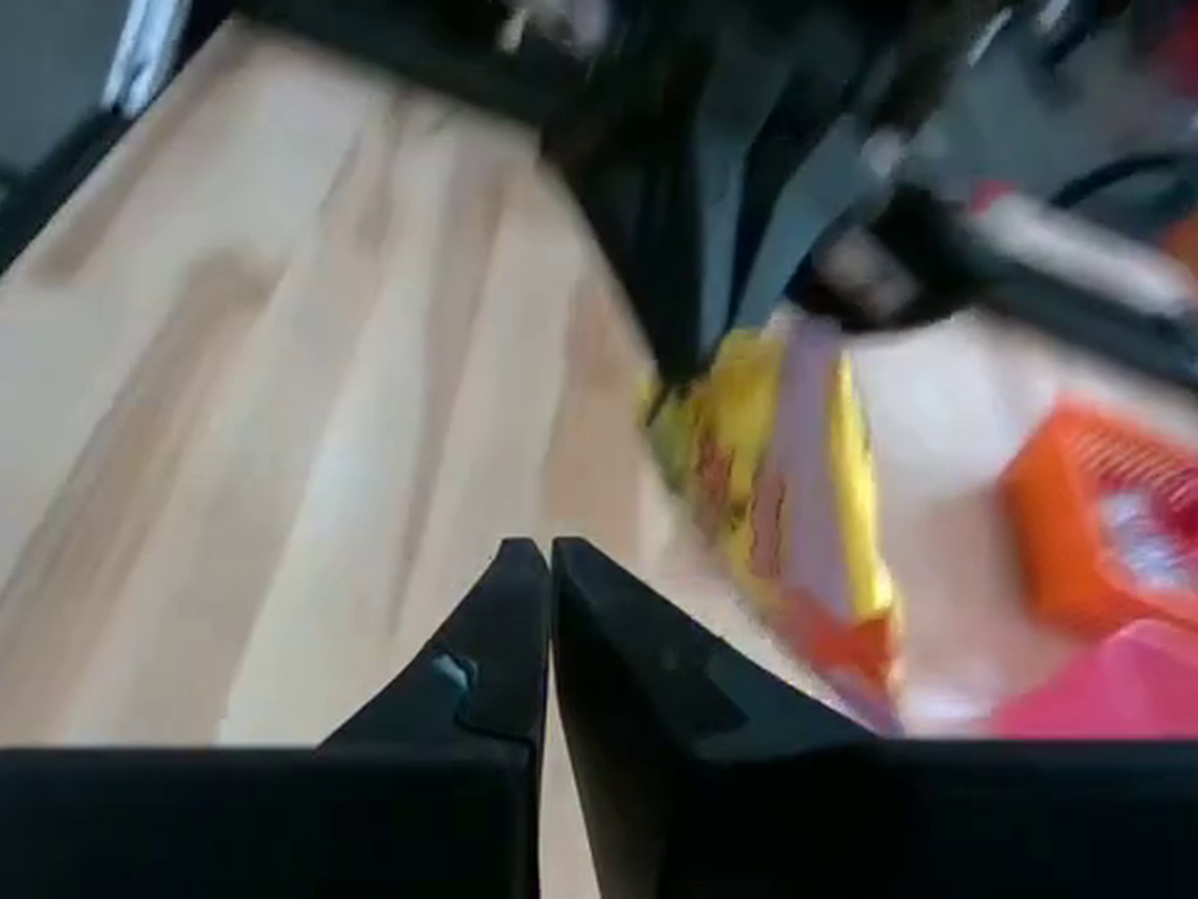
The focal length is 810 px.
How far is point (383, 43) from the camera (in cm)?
47.6
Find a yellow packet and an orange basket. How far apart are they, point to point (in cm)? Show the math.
Yellow packet: pixel (759, 435), depth ~ 14.8 cm
Orange basket: pixel (1086, 450), depth ~ 40.6 cm
Offset in the image plane ~ 25.3 cm
Depth offset = 40.6 - 14.8 = 25.8 cm
Straight-line distance = sqrt(offset in the image plane**2 + depth offset**2) = sqrt(25.3**2 + 25.8**2) = 36.1 cm
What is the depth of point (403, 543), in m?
0.299
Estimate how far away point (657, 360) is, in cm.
17.0
